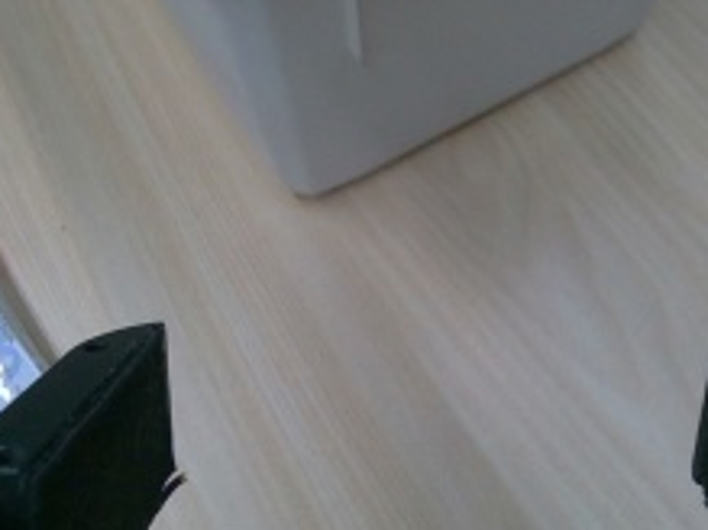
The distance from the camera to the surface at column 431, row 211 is 24.9 cm.
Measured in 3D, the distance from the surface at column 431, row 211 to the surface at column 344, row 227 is 3.1 cm.
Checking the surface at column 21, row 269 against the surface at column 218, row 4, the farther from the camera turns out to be the surface at column 21, row 269.
